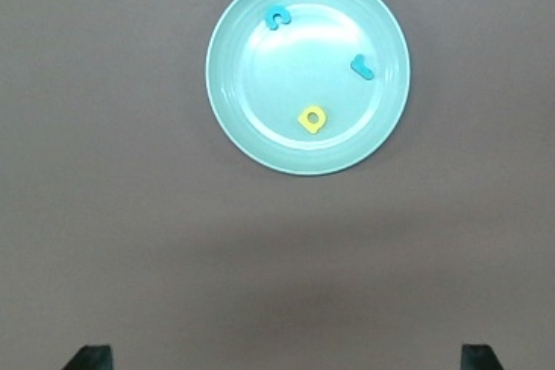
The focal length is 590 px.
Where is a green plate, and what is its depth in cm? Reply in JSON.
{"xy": [307, 53], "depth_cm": 58.3}
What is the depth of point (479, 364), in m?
0.135
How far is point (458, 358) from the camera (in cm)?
61.5
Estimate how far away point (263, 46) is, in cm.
58.2
